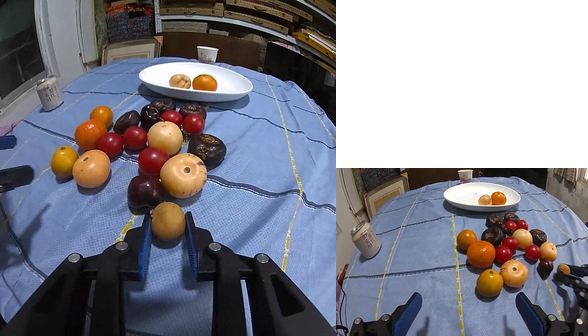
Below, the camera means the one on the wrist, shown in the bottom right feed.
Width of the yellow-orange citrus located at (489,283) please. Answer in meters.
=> Looks like 0.04 meters.
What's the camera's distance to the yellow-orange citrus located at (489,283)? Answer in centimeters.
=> It's about 14 centimeters away.
